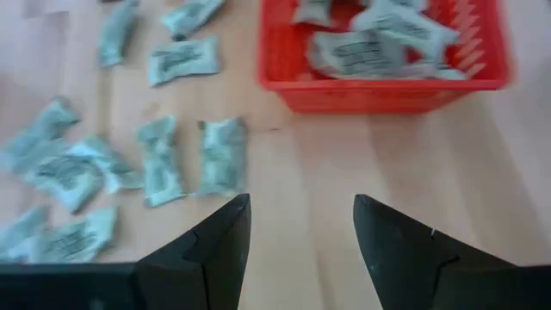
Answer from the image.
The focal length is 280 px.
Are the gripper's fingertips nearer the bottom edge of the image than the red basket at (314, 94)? yes
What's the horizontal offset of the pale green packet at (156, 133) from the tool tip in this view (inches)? left 3.6 inches
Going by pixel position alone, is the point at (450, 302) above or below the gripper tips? below
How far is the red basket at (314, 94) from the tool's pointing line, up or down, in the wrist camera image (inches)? up 1.5 inches
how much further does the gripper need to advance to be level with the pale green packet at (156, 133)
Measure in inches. 3.3 inches
